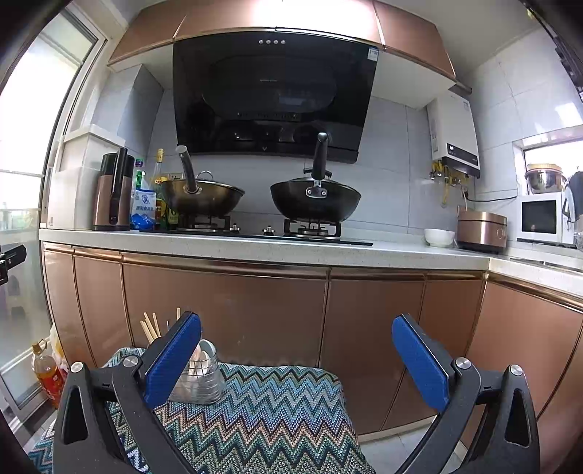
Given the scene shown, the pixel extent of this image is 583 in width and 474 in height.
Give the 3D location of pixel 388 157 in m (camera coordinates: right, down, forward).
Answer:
(0.495, -0.494, 1.072)

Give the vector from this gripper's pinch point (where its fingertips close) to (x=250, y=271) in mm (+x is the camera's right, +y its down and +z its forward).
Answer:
(-107, 16, 382)

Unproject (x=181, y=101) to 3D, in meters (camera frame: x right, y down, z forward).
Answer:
(-0.517, -0.657, 0.748)

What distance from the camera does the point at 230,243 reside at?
0.49 meters

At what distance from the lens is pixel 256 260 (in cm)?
50.6

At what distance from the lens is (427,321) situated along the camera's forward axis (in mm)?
578

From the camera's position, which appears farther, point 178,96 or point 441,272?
point 178,96

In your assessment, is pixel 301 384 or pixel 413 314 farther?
pixel 413 314

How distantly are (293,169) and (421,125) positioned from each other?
857mm

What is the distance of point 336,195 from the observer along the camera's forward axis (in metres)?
0.65

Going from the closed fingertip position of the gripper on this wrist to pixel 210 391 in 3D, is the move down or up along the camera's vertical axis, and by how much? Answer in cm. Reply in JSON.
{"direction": "down", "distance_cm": 25.3}

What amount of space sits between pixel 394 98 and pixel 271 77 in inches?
30.63

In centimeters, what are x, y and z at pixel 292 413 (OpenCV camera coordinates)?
(-0.8, 33.5, 36.8)

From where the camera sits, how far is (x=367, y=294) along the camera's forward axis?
545 mm

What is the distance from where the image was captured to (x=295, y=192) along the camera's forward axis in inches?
26.20

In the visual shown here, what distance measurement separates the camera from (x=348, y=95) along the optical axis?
30.20 inches

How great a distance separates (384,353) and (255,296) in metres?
0.41

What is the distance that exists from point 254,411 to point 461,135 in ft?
5.07

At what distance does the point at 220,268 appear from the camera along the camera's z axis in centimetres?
50.5

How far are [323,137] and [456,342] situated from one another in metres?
0.79

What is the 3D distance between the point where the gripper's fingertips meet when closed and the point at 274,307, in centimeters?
41.6

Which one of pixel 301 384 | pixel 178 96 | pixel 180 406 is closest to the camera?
pixel 180 406

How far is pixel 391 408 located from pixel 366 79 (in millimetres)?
1290

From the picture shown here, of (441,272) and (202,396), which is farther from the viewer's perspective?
(441,272)

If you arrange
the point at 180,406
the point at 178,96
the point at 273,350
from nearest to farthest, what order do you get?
1. the point at 180,406
2. the point at 273,350
3. the point at 178,96

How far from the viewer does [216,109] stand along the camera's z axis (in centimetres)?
69.0

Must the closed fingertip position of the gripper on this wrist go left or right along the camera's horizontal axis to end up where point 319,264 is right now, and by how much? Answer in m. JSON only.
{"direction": "right", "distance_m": 0.050}
